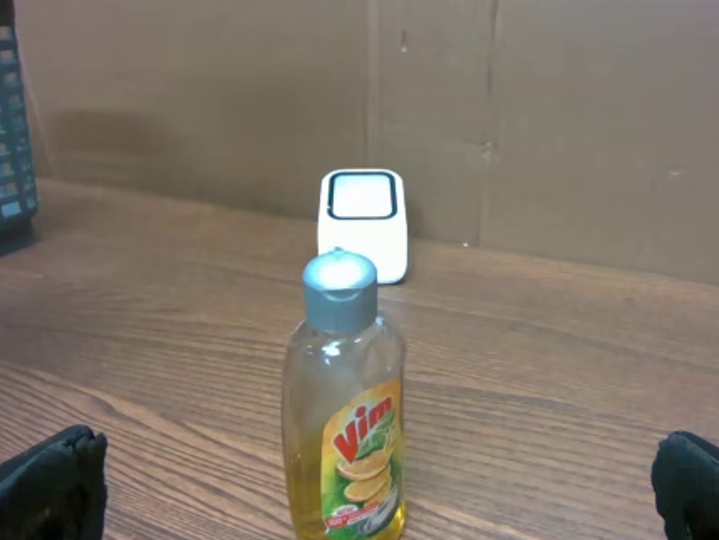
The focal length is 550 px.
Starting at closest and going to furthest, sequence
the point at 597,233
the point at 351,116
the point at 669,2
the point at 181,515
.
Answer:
the point at 181,515
the point at 669,2
the point at 597,233
the point at 351,116

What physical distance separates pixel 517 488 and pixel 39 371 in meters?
0.37

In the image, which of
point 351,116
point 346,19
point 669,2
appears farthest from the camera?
point 351,116

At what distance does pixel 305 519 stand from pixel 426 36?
0.49 m

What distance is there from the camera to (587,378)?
41.2 cm

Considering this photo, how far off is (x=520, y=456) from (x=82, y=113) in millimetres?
843

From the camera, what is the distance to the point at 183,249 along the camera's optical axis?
0.66m

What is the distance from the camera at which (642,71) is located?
0.50m

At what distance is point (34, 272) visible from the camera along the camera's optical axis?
0.61 metres

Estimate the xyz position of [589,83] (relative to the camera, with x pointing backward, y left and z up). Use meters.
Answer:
(-0.522, -0.230, 0.187)

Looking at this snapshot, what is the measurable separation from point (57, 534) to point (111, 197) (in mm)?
847

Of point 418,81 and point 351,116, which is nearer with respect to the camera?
point 418,81

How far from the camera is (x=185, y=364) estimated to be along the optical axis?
1.464ft

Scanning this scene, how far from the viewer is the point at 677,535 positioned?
0.09 metres

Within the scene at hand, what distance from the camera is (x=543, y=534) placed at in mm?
292

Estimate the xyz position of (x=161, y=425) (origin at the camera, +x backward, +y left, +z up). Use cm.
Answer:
(-38.4, 13.5, -10.6)

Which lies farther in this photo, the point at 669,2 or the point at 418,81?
the point at 418,81

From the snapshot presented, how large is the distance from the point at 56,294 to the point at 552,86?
1.780ft

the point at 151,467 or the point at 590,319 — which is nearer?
the point at 151,467

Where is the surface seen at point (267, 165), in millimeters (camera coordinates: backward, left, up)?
(-748, 124, 143)

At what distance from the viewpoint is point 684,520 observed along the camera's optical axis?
0.271ft

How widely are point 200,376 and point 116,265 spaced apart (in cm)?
25.3

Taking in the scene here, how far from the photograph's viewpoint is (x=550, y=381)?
0.41 metres
